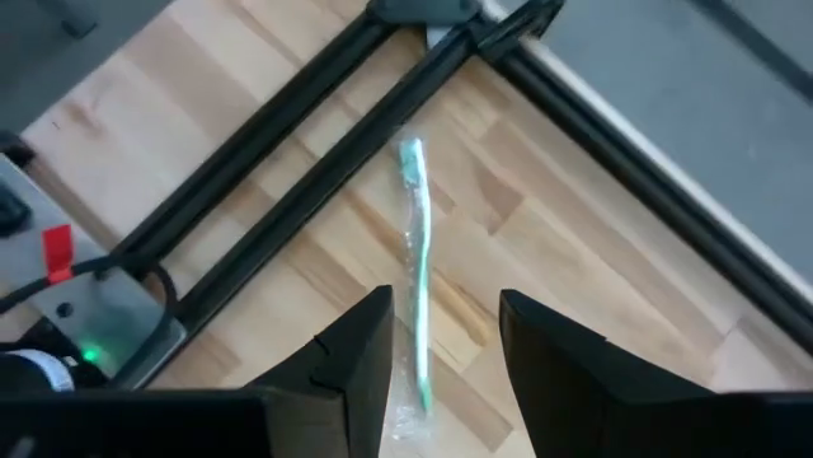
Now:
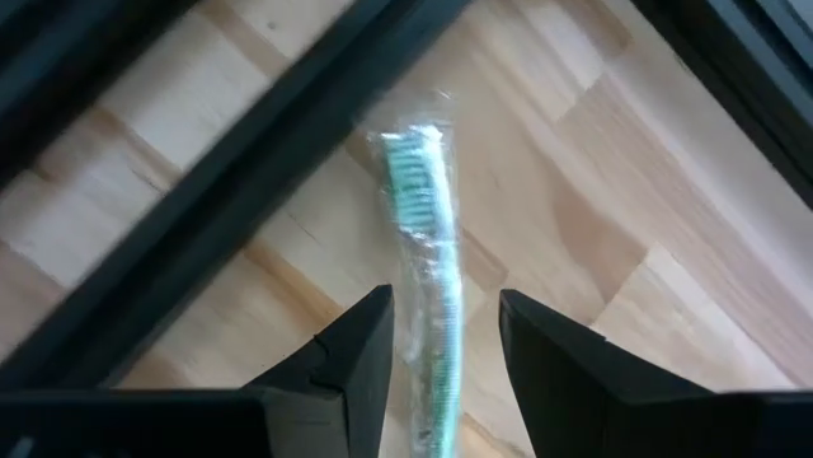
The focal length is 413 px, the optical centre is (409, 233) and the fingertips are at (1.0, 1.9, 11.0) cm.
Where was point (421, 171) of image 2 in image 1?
[413, 155]
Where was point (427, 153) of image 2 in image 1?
[415, 148]
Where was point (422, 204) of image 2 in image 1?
[413, 168]
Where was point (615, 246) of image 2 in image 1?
[507, 194]
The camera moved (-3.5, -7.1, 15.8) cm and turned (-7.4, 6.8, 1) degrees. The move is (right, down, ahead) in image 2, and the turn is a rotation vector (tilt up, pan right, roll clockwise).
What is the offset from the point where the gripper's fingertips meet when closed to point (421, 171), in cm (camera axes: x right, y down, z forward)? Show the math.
In image 1: (413, 155)
Lens distortion: small
Corrected for the turn = (413, 155) rotated by (7.4, -6.8, -1) degrees = (361, 98)
Disparity in y = 98 − 171 = -73 px
Pixels from centre = 98 − 233 = -135 px
Depth = (focal length × move down − pixels from centre × move ahead) ÷ disparity = (413 × (-7.1) − (-135) × 15.8) ÷ (-73) = (-2932.3 − (-2133)) ÷ (-73) = -799.3 ÷ (-73) = 10.9 cm
Right of the camera = (x − centre x) × depth ÷ focal length = (421 − 409) × 10.9 ÷ 413 = 0.3 cm
Down from the camera = (y − centre y) × depth ÷ focal length = (171 − 233) × 10.9 ÷ 413 = -1.6 cm
Offset = (right, down, depth) − fingertips = (0.3, -1.6, 10.9) − (1.0, 1.9, 11.0) = (-0.7, -3.5, -0.1) cm
Between the fingers? no
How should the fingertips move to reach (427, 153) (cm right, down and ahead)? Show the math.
In image 1: (415, 148)
Lens distortion: small
Corrected for the turn = (415, 148) rotated by (7.4, -6.8, -1) degrees = (363, 90)
Disparity in x = 363 − 427 = -64 px
Pixels from centre = 363 − 409 = -46 px
Depth = (focal length × move right − pixels from centre × move ahead) ÷ disparity = (413 × (-3.5) − (-46) × 15.8) ÷ (-64) = (-1445.5 − (-726.8)) ÷ (-64) = -718.7 ÷ (-64) = 11.2 cm
Right of the camera = (x − centre x) × depth ÷ focal length = (427 − 409) × 11.2 ÷ 413 = 0.5 cm
Down from the camera = (y − centre y) × depth ÷ focal length = (153 − 233) × 11.2 ÷ 413 = -2.2 cm
Offset = (right, down, depth) − fingertips = (0.5, -2.2, 11.2) − (1.0, 1.9, 11.0) = (-0.5, -4.1, 0.2) cm
Between the fingers? no
